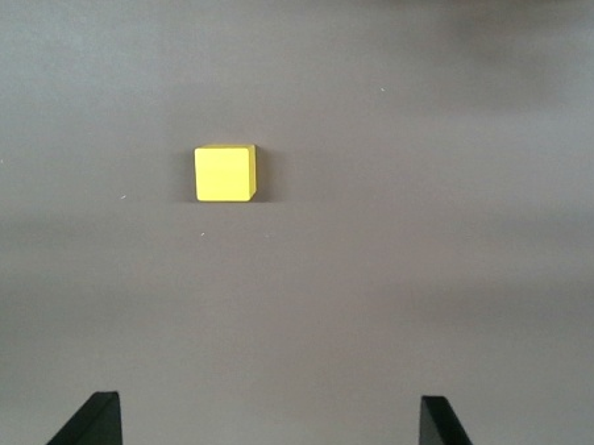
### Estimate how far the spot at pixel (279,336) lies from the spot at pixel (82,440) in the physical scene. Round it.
about 44 cm

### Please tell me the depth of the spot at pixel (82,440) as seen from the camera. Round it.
about 12 cm

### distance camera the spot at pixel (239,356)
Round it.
about 57 cm

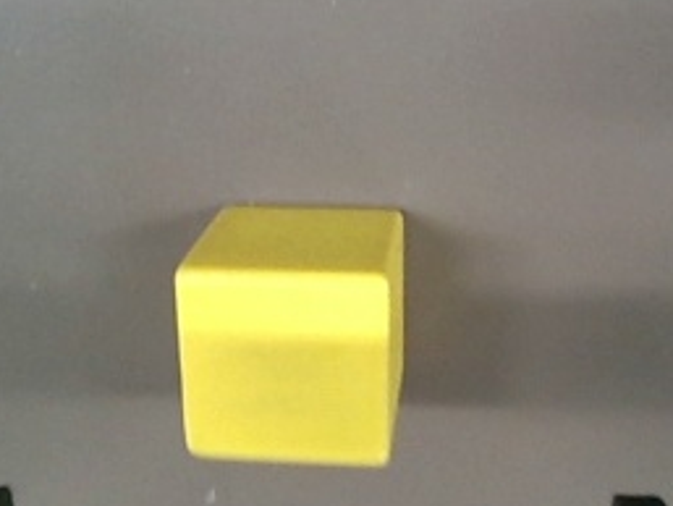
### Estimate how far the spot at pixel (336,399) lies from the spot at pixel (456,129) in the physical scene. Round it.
about 8 cm

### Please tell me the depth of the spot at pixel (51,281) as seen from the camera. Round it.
about 30 cm

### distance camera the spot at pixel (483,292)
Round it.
about 28 cm

